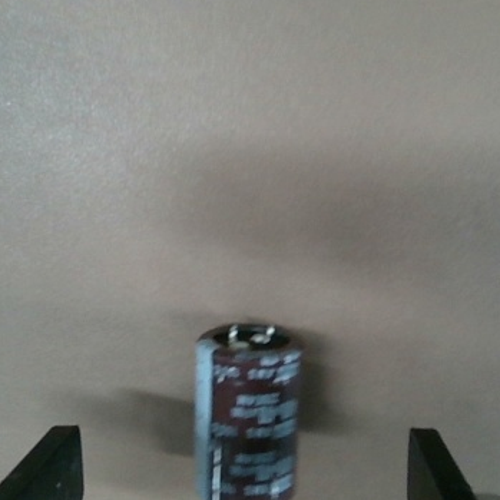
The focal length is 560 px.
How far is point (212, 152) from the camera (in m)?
0.16
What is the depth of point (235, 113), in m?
0.16
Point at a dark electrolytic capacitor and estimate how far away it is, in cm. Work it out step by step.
Location: (248, 363)
Edge pixels: (195, 419), (297, 421)
Apparent span = √((297 - 195)² + (421 - 419)²) = 102 px
Physical span ≈ 2.8 cm
Distance from the camera = focal length × physical span / apparent span = 560 × 2.8 / 102 = 15.4 cm
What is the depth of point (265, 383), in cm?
14.4
